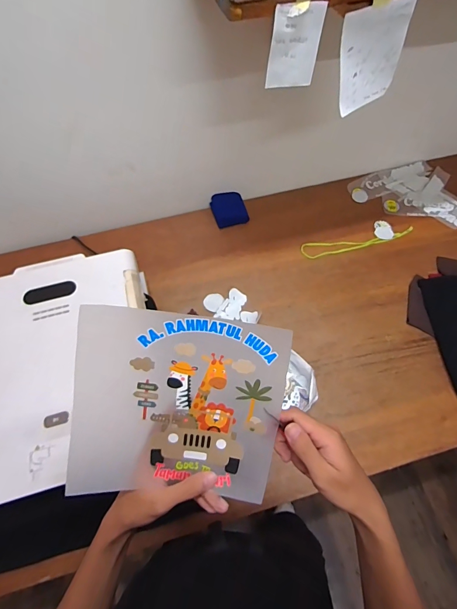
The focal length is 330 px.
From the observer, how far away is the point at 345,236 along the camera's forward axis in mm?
1101

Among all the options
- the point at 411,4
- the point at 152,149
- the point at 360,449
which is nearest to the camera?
the point at 411,4

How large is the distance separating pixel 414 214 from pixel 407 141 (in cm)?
30.7

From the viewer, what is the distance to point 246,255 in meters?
1.069

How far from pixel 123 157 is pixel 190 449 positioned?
874mm

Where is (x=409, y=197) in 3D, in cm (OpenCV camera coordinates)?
(64.1, -37.7, 117.6)

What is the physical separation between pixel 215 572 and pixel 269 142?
1.085m

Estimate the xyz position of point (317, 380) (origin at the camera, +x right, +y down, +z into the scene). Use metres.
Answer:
(0.233, 0.199, 0.870)

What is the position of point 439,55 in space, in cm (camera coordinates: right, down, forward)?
(66.6, -78.8, 105.2)

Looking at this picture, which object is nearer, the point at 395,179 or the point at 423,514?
the point at 395,179

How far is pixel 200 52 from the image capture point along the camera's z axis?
84.8 centimetres

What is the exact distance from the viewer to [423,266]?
1.030m

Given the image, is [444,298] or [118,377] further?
[444,298]

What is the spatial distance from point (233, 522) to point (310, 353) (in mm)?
435

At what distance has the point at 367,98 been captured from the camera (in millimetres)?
600

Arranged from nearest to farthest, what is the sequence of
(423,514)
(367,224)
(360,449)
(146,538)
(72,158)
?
(146,538)
(360,449)
(72,158)
(367,224)
(423,514)

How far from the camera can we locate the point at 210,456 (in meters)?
0.364

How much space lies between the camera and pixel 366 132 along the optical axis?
3.815 feet

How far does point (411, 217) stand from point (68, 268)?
1084mm

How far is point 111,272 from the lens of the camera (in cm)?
81.9

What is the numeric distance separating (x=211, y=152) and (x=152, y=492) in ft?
3.216

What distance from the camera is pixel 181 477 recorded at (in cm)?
36.8

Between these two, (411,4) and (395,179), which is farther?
(395,179)
